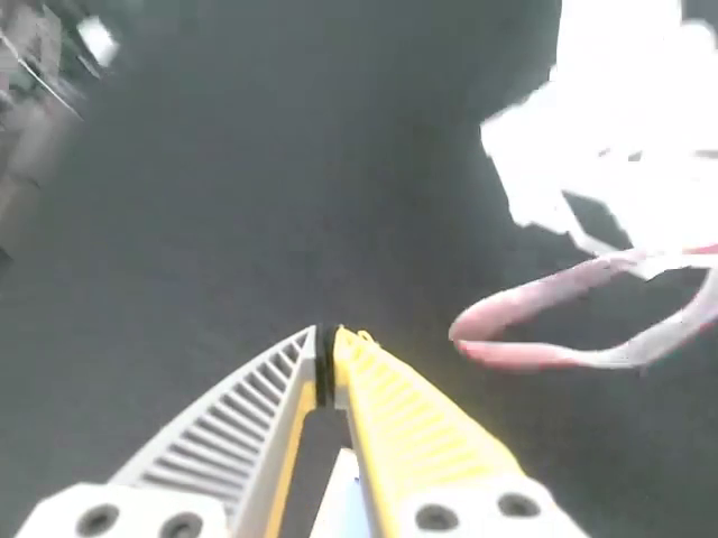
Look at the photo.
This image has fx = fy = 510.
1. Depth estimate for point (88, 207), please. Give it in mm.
The camera is 380 millimeters from point (88, 207).
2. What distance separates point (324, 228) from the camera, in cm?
About 32.0 centimeters.
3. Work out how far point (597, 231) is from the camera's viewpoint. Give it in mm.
Looks like 279 millimeters.
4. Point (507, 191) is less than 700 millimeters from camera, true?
Yes
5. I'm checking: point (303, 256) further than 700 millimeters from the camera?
No
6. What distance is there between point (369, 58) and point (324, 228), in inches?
My estimate is 4.6 inches.
